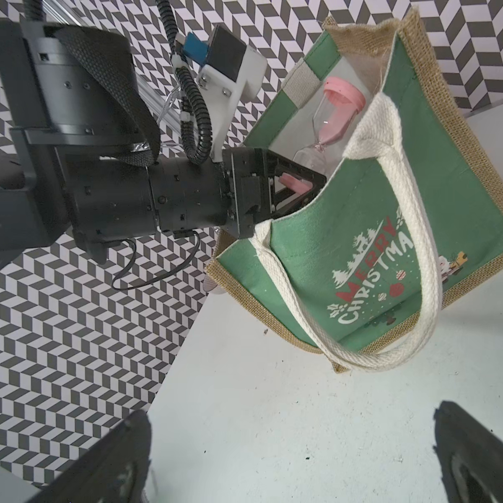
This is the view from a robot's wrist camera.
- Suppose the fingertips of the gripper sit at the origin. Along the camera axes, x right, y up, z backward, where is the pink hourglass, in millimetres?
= (75, 212, -214)
